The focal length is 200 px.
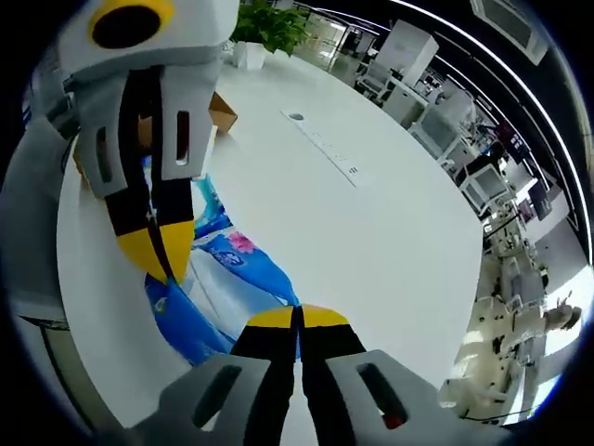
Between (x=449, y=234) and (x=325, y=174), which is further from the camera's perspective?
(x=449, y=234)

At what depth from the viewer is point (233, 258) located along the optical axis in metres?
0.14

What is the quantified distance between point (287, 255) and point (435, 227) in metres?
0.40

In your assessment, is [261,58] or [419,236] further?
[261,58]

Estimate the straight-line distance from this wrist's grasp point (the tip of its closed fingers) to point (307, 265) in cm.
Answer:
13.5

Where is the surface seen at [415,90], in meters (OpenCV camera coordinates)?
(3.050, -3.375, 3.571)

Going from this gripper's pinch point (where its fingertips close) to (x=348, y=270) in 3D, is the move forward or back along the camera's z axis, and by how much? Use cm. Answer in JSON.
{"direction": "forward", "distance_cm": 14.9}

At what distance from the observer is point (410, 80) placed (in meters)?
3.48

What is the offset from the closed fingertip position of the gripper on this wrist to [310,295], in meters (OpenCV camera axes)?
(0.005, 0.042, 0.113)

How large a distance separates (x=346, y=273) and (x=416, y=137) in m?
1.91

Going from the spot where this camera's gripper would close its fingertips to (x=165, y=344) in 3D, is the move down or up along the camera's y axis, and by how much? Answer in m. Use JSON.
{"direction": "down", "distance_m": 0.086}

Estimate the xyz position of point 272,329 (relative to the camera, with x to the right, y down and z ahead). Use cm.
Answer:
(-1.1, 4.9, 7.8)

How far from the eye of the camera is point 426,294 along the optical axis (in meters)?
0.30

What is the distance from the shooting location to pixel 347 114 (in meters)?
0.58

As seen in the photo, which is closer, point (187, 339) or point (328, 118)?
point (187, 339)

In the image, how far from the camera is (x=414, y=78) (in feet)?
11.26

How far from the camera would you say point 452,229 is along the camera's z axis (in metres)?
0.44

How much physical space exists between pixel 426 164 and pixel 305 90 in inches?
20.69

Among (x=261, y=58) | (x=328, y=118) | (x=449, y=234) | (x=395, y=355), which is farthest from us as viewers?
(x=261, y=58)

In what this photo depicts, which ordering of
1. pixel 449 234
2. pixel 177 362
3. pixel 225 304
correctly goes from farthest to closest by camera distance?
pixel 449 234 → pixel 177 362 → pixel 225 304

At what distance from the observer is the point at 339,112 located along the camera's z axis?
0.57 m

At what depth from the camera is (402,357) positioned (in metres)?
0.22

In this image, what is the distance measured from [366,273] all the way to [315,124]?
38.9 centimetres

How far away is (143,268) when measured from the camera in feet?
0.28

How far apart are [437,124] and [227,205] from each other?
6.418ft

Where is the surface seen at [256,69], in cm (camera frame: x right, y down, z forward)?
(-17.3, -63.3, 62.8)

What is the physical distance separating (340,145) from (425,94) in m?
5.30
